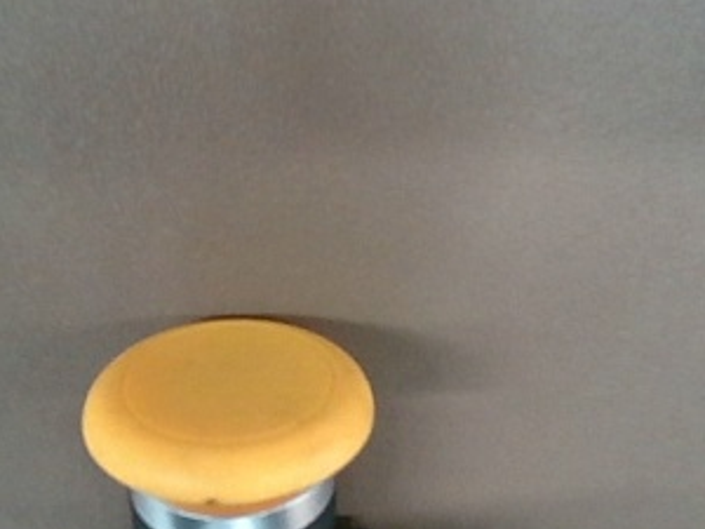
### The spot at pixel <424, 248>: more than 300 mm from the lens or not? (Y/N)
N

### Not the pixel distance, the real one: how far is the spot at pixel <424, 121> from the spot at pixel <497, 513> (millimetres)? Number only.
67

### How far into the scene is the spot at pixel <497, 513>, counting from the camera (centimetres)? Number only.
15.0

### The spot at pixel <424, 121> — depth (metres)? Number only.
0.126

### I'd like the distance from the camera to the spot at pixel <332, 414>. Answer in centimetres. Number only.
11.9

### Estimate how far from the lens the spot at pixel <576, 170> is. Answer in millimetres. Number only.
129

